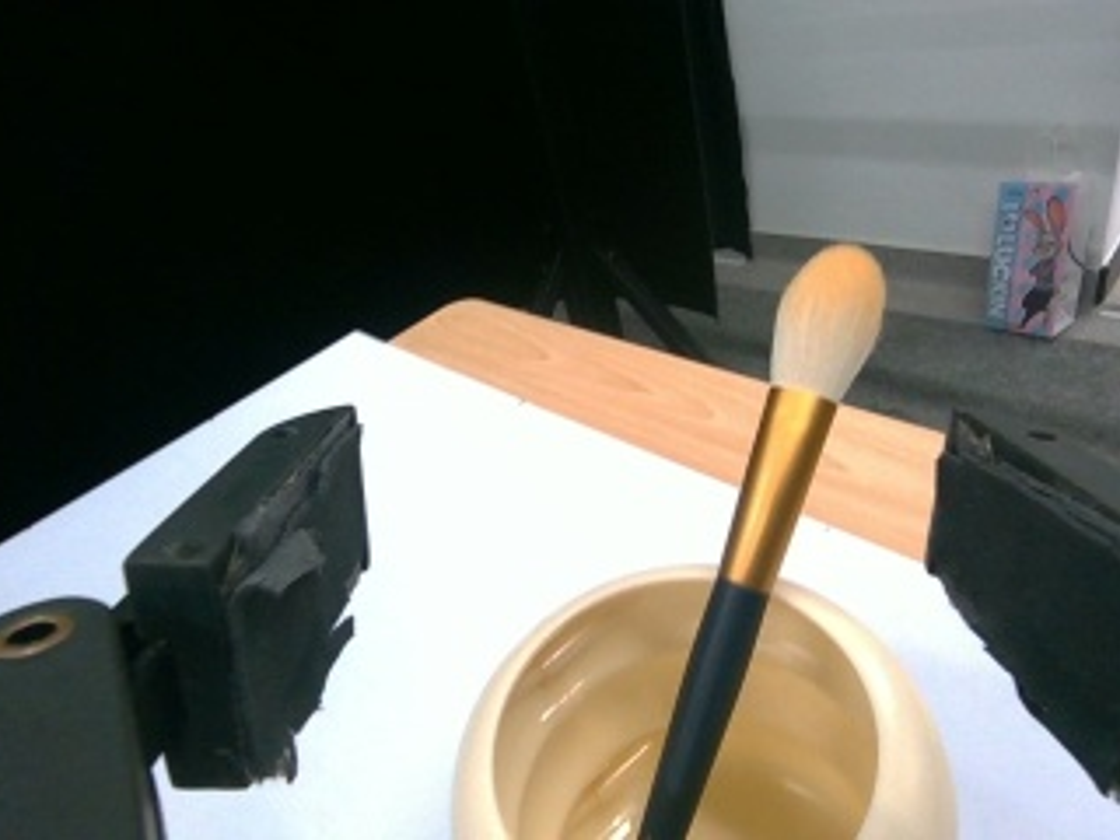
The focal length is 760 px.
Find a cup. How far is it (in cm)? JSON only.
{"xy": [831, 764], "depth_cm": 18.1}
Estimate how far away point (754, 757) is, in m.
0.197
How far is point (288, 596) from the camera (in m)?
0.076
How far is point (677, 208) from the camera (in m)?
1.419
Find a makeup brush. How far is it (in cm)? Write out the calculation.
Position in the image: (827, 323)
Opposite edges: (703, 791), (848, 247)
Size in pixels = √((848 − 703)² + (791 − 247)²) = 563 px
Real size ≈ 12.5 cm
Distance = focal length × real size / size in pixels = 760 × 12.5 / 563 = 16.9 cm
